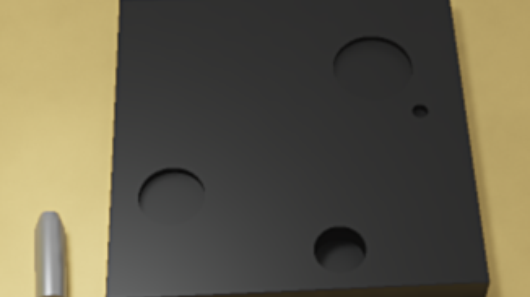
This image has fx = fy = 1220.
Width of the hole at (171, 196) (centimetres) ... 3
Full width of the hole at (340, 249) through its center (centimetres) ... 2
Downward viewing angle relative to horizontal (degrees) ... 58
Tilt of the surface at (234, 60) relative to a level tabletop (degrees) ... 0
